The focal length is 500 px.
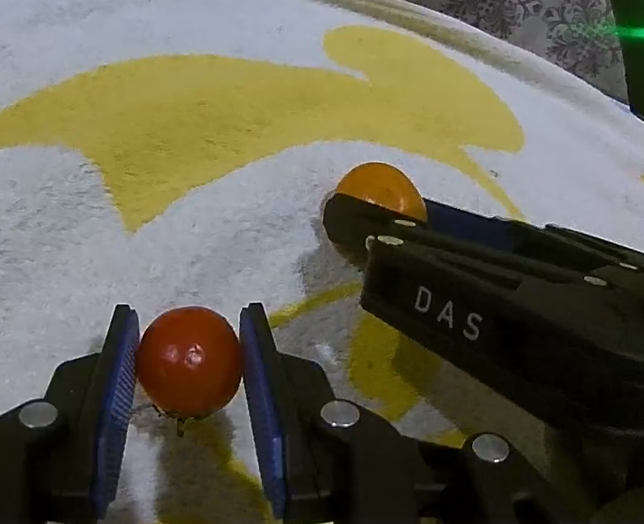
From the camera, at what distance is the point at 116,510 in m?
0.116

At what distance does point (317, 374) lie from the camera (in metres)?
0.101

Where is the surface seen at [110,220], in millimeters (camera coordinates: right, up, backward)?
(-74, 14, -163)

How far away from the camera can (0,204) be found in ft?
0.482

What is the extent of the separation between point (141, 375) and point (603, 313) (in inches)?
4.10

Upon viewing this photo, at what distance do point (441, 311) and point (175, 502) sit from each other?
8.6 cm

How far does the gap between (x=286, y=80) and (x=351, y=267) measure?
0.115 m

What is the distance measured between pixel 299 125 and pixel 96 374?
17.4 cm

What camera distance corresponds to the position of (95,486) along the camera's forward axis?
6.8 cm

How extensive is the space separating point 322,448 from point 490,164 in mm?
242

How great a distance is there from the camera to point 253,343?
0.357ft

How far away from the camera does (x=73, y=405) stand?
0.082 meters

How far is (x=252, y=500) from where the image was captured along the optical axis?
13.5 cm

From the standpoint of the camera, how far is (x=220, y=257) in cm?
17.6

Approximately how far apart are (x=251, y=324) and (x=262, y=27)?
23.5 centimetres

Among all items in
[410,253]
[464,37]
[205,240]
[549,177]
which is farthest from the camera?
[464,37]

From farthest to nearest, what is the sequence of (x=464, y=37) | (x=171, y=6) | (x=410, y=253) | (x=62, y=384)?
(x=464, y=37), (x=171, y=6), (x=410, y=253), (x=62, y=384)

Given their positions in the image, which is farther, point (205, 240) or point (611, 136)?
point (611, 136)

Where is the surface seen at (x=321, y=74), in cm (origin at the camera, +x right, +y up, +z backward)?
(0.3, 10.5, -27.0)

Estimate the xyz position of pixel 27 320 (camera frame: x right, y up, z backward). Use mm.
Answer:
(-87, -20, -132)

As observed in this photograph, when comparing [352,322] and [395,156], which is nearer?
[352,322]

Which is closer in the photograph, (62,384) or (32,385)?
(62,384)

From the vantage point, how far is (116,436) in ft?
0.282
